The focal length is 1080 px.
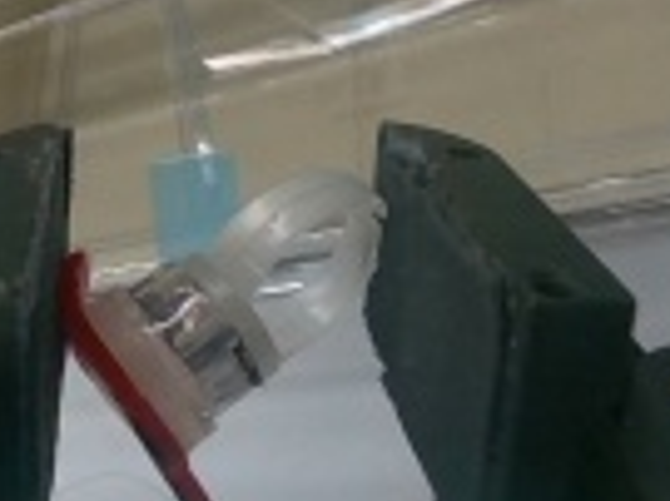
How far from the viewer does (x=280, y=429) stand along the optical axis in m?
0.295

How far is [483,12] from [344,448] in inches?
4.91

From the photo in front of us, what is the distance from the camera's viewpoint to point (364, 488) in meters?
0.280

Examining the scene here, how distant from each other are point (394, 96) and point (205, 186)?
0.115 m

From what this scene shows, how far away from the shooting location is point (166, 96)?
348 millimetres

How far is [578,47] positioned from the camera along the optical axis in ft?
0.957

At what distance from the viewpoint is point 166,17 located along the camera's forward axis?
0.359m

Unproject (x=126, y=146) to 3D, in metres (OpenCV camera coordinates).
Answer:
(-0.069, -0.034, 0.349)

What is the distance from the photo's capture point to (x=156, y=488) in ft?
0.998

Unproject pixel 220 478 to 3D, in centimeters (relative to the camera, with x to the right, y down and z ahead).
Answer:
(-3.2, 6.1, 29.7)

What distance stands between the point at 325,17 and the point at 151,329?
0.845 feet

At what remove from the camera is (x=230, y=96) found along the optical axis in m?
0.337

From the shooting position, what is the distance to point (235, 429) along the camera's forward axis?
0.986 feet

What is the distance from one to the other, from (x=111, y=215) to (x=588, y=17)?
0.498ft

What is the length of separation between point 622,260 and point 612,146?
29mm

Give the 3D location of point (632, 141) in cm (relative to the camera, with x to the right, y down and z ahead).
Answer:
(7.0, -2.7, 27.7)

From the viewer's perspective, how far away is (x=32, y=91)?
36.9 cm
